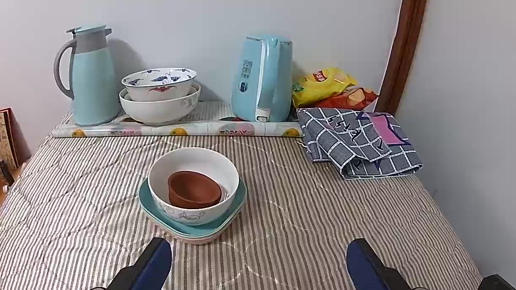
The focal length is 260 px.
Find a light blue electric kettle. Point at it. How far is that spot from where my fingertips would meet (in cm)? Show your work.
Where the fingertips would meet: pixel (259, 239), depth ≈ 13.1 cm
Light blue electric kettle: pixel (263, 80), depth ≈ 48.5 cm
Ahead = object depth − fingertip depth = 48.5 − 13.1 = 35.4 cm
Right of the fingertips ≈ 0.9 cm
Down from the fingertips ≈ -21.5 cm
Straight-line distance = √(ahead² + right² + down²) = √(35.4² + 0.9² + (-21.5)²) = 41.4 cm
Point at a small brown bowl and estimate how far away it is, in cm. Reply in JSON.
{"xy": [194, 190], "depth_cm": 34.6}
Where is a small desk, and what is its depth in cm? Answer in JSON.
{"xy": [247, 284], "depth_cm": 30.2}
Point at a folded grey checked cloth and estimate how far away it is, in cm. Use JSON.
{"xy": [360, 143], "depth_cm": 53.9}
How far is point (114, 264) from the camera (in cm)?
28.8
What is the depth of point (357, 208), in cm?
43.3
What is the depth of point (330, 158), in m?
0.487
